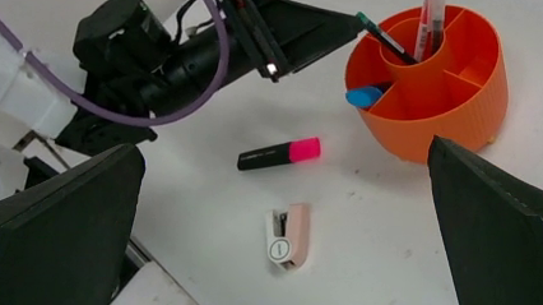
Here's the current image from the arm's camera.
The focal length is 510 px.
From the wrist camera view, is the orange organiser at (x=454, y=95) on the gripper's left side? Answer yes or no.
No
From the wrist camera view, is the blue-capped marker at (x=363, y=96) on the gripper's left side? Answer yes or no.
No
How far must I push the gripper forward so the fingertips line up with the orange organiser at (x=454, y=95)? Report lengths in inches. No need to be exact. Just the number.
8
What's the forward offset of the blue-capped marker at (x=363, y=96) from the fingertips along the tool axis? Report lengths in inches. No need to be exact. Just the number.
8
